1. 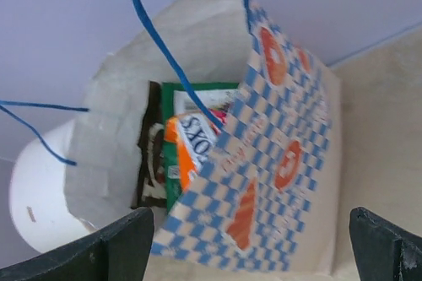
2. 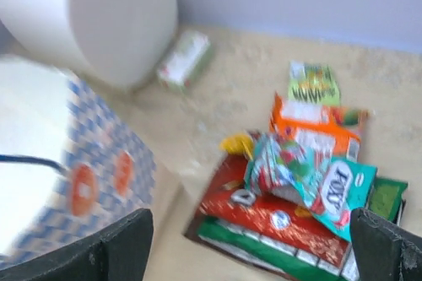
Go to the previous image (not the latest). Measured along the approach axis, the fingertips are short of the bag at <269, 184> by 3.9 inches.
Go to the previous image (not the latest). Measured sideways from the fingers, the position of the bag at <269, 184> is 0.6 inches to the right.
